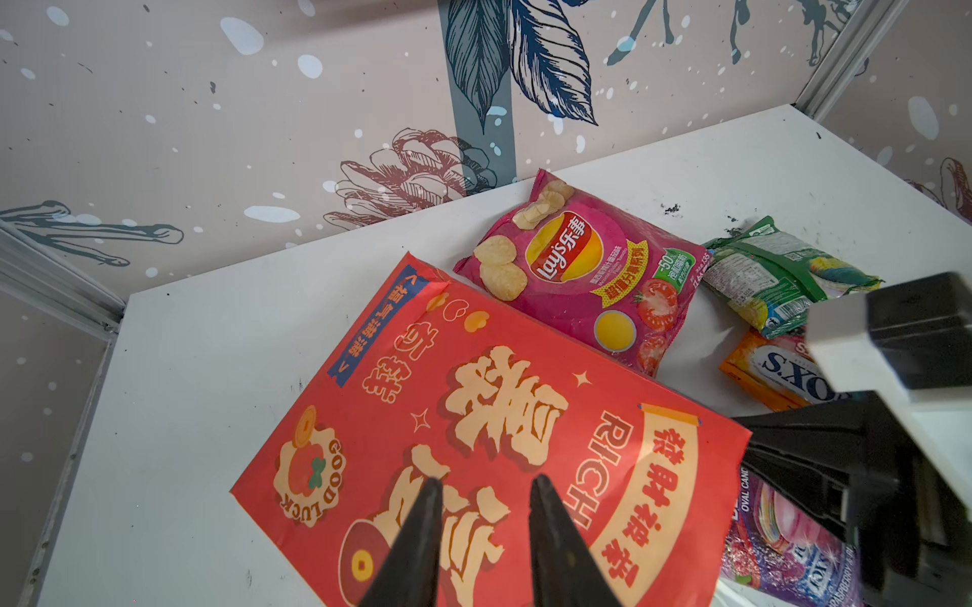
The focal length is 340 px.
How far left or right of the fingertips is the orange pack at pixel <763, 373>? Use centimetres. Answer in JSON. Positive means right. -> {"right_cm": 28.4}
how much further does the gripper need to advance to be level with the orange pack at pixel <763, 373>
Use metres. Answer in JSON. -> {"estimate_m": 0.210}
